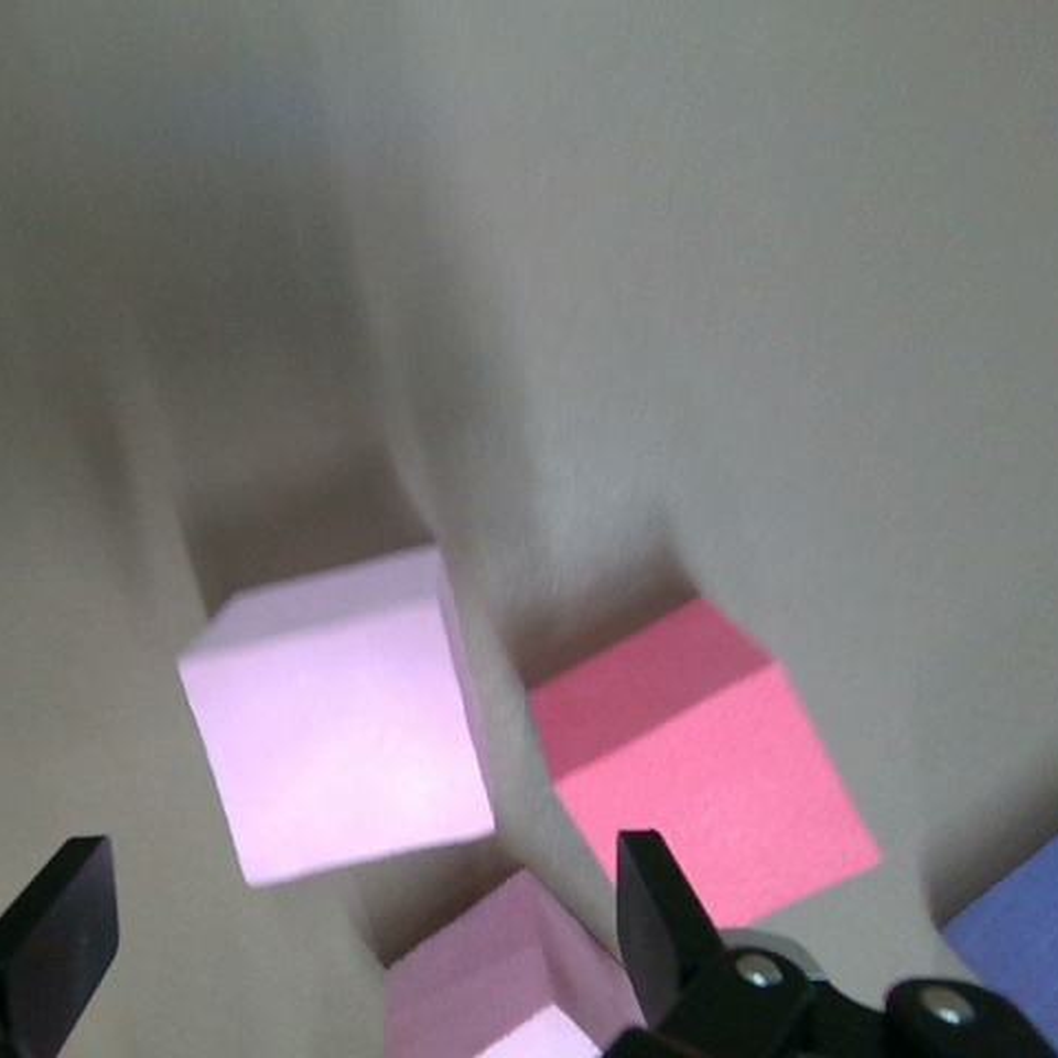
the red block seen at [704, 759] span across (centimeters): 5.9
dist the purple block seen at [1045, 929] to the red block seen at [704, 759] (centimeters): 14.0
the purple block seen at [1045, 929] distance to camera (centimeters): 24.7
